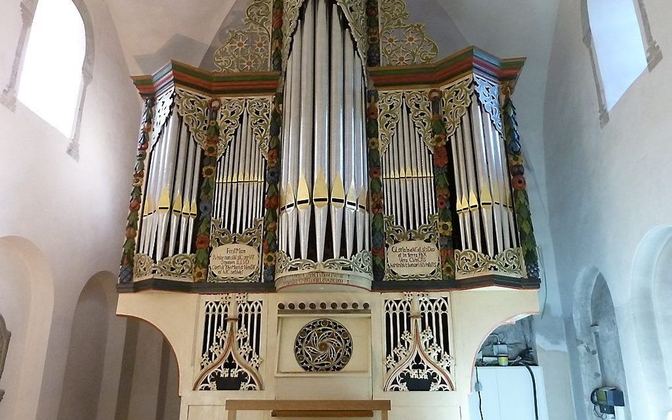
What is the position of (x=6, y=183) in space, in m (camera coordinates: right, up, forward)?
(-3.54, 0.28, 6.02)

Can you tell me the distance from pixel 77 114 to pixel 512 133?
561 centimetres

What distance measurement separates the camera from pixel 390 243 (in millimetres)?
6223

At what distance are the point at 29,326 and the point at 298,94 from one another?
4.29 m

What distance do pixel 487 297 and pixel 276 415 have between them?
2.53m

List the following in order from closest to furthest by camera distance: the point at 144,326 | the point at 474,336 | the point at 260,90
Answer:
1. the point at 474,336
2. the point at 260,90
3. the point at 144,326

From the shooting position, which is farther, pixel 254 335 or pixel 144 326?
pixel 144 326

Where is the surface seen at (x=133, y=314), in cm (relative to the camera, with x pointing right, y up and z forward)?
(-223, -115, 618)

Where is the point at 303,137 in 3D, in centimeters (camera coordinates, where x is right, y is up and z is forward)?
(-37, 81, 634)

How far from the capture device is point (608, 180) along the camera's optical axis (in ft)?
21.2

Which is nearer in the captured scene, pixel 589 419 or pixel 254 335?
pixel 254 335

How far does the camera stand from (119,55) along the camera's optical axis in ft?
28.6

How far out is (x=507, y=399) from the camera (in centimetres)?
792

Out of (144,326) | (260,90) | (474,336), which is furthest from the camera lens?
(144,326)

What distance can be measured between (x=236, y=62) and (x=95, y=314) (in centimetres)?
420

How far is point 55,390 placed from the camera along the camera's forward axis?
274 inches

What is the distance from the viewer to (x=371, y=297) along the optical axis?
612 centimetres

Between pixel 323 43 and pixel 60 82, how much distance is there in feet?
11.6

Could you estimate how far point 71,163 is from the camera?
7348 millimetres

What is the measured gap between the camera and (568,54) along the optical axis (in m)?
7.76

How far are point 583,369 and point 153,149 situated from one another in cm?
624

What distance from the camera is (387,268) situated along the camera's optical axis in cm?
612

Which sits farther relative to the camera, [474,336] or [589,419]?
[589,419]
